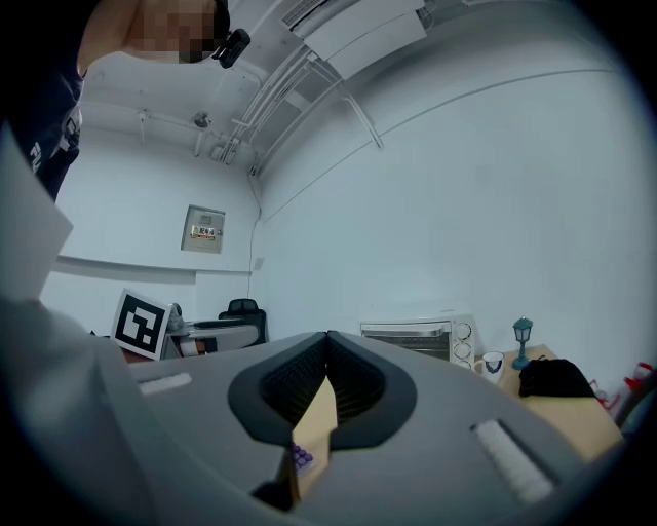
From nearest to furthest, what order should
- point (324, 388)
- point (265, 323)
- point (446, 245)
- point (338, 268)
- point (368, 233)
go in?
point (324, 388), point (446, 245), point (368, 233), point (338, 268), point (265, 323)

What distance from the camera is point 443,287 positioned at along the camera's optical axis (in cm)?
62.6

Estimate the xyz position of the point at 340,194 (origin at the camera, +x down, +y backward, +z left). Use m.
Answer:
(-0.469, -1.090, -0.082)

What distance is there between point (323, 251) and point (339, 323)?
0.53 m

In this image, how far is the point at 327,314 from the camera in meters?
1.08

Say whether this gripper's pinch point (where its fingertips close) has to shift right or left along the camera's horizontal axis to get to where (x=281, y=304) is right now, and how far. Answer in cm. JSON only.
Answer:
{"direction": "left", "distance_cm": 46.6}

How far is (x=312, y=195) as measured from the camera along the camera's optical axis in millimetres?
1299

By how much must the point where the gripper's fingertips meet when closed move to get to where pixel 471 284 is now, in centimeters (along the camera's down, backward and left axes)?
(6.0, -43.7, -64.1)

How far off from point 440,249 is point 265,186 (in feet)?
7.31

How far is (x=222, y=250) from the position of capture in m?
1.59

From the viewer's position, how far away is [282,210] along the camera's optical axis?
63.64 inches

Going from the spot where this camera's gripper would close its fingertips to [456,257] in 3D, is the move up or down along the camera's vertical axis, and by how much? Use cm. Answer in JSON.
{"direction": "up", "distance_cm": 5.9}

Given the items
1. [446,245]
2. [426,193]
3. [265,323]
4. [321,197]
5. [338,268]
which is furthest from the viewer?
[265,323]

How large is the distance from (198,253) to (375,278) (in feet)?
5.80

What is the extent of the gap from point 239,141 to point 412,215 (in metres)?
2.15

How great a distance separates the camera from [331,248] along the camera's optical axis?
1.11 metres

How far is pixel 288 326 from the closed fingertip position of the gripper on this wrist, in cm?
145.5

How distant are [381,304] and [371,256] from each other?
0.28m

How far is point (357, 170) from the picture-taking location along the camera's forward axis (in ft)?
3.28

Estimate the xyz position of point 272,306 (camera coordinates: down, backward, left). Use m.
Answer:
(0.527, -1.605, 0.620)

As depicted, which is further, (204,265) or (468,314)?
(204,265)

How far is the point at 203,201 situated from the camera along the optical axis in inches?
59.36

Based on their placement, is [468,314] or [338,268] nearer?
[468,314]

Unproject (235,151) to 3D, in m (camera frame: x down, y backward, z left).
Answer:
(-1.431, -1.648, 1.249)

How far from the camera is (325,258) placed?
1.13 m

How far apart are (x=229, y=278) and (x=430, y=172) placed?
204.9 centimetres

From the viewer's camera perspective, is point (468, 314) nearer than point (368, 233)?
Yes
